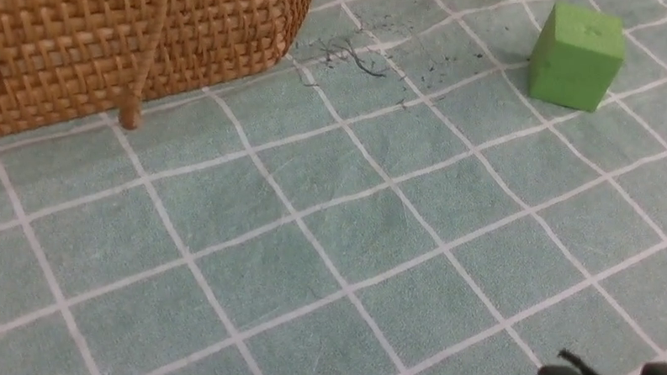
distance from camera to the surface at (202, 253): 284 millimeters
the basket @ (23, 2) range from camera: 269 millimeters
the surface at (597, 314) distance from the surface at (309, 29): 196 millimeters
